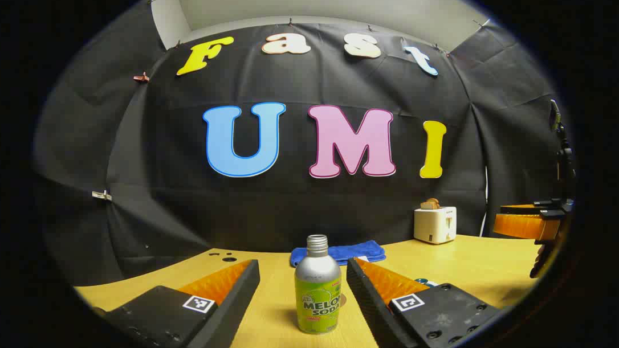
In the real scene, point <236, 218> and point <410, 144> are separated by 30 in, point to point.
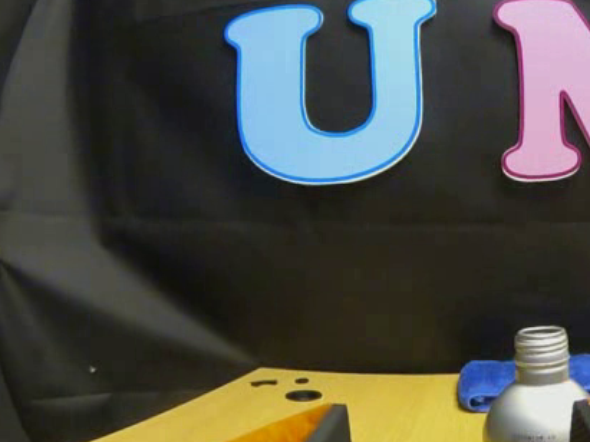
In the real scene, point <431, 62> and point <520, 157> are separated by 8 in, point to point.
